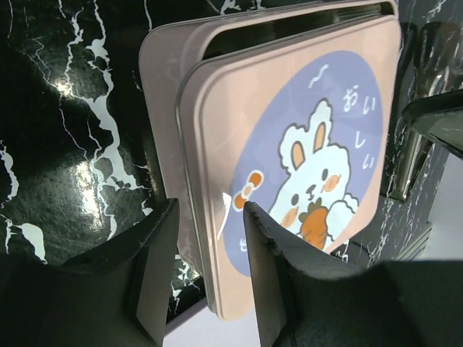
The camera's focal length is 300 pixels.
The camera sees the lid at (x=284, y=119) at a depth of sixteen centimetres.
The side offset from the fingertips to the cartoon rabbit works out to seven centimetres right.
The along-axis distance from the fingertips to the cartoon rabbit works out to four centimetres.
